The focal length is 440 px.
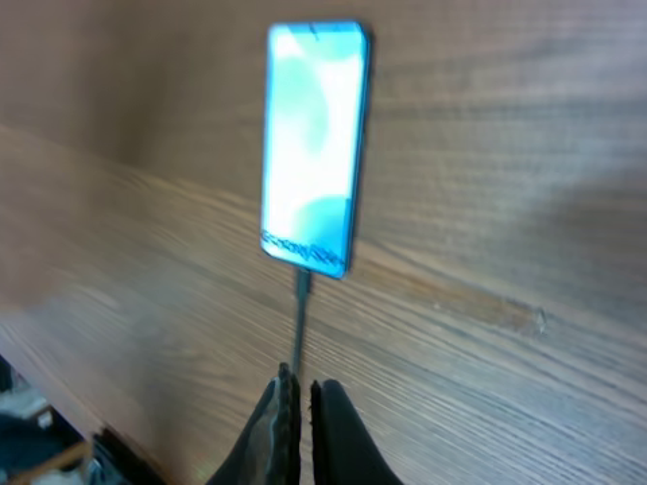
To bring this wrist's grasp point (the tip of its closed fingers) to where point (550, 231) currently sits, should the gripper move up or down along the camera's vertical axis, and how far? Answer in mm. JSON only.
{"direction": "up", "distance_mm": 40}

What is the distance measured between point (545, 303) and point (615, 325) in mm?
32

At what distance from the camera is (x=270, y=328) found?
0.36 m

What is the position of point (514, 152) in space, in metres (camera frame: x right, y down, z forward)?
(0.098, -0.046, 0.226)

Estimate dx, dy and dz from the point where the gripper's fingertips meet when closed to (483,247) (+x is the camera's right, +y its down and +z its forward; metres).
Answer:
(0.091, -0.032, 0.150)

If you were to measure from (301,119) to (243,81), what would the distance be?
0.217 feet

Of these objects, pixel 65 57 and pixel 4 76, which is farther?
pixel 4 76

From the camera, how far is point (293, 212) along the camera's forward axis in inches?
12.20

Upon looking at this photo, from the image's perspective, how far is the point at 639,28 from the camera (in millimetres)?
188

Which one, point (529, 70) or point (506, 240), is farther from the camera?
point (506, 240)

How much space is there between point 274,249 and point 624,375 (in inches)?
8.89

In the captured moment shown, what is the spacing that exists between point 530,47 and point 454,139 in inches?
2.19

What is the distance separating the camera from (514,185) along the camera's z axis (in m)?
0.23

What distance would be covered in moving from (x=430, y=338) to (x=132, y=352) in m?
0.37

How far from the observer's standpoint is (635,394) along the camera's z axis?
0.22 meters

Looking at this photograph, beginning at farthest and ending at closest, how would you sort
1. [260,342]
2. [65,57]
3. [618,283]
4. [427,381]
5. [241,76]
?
[65,57], [260,342], [241,76], [427,381], [618,283]

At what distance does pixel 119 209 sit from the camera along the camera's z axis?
1.482ft

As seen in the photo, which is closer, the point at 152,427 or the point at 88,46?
the point at 88,46

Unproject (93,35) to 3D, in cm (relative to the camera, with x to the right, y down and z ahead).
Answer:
(-22.3, -20.1, 41.6)

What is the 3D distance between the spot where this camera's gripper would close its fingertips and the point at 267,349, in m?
0.28

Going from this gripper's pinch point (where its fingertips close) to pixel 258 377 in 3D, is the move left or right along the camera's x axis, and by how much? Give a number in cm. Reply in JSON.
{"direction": "left", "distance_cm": 5.5}

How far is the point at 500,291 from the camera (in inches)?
9.63

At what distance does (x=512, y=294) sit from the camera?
241 millimetres

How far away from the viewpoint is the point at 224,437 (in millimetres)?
424

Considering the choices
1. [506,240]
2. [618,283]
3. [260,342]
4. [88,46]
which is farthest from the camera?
[88,46]

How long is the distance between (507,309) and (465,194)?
6.8 centimetres

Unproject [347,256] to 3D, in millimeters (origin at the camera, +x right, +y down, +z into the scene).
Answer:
(16, 10, 295)
